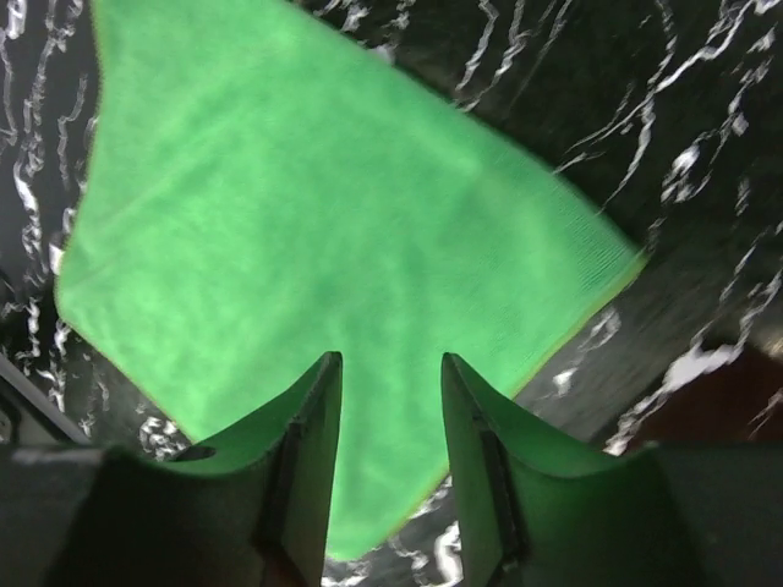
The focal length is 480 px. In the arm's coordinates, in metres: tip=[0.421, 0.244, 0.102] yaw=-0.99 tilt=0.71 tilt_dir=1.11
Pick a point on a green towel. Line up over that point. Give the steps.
Green towel: at (289, 204)
Going straight down, the gripper lands at: (468, 290)
Error right in the image ~ -0.100 m
Error up in the image ~ 0.039 m
Image right, in the arm's axes = (cos(yaw), sin(yaw)) = (cos(-0.99), sin(-0.99)) = (0.549, -0.836)
Image up, in the arm's axes = (-sin(yaw), cos(yaw)) = (0.836, 0.549)
Move = error right * image right + error up * image up = -0.100 * (0.549, -0.836) + 0.039 * (0.836, 0.549) = (-0.022, 0.105) m
New position = tip + move = (0.421, 0.244) + (-0.022, 0.105) = (0.399, 0.349) m
Length of the move = sqrt((-0.022)**2 + 0.105**2) = 0.107 m
Already lined up (within 0.02 m)? 0.107 >= 0.02, so no
